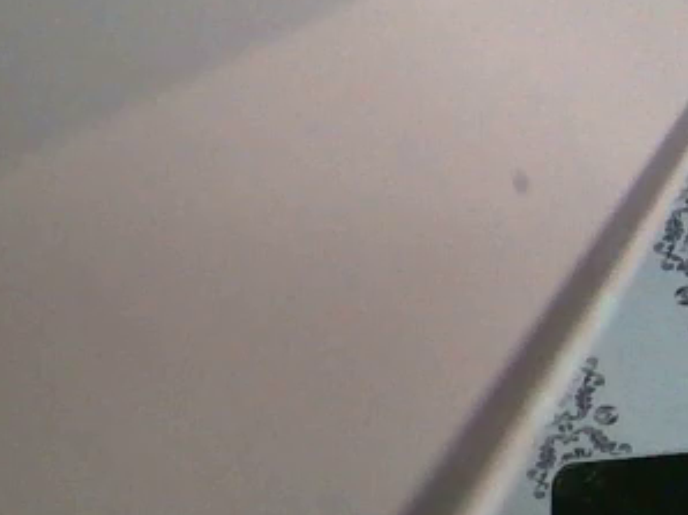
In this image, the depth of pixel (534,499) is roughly 25.5in.
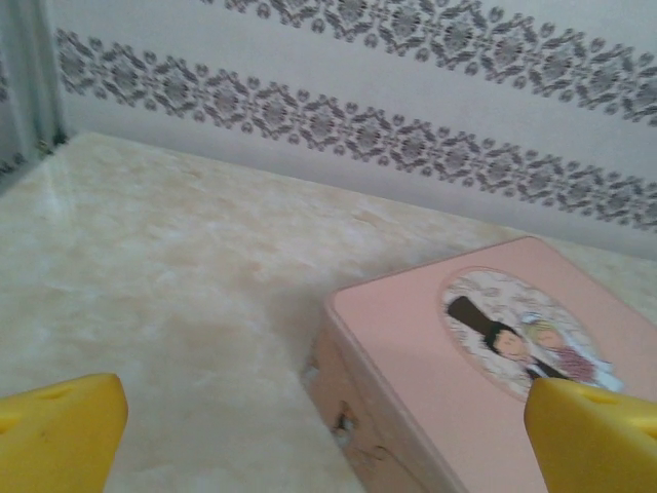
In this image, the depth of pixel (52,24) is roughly 17.4in.
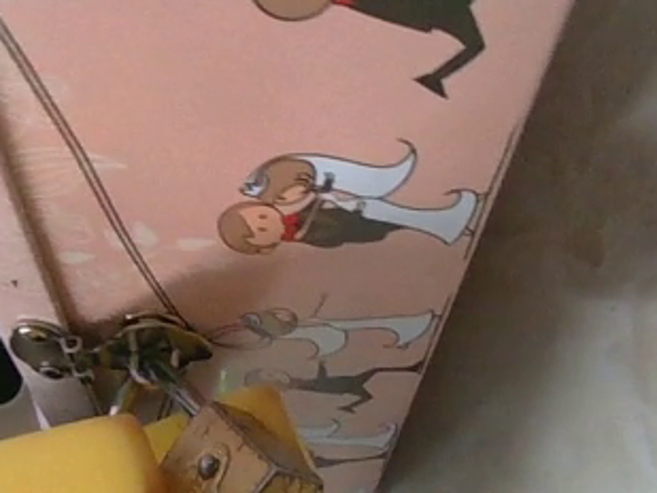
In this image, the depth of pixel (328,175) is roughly 4.5in.
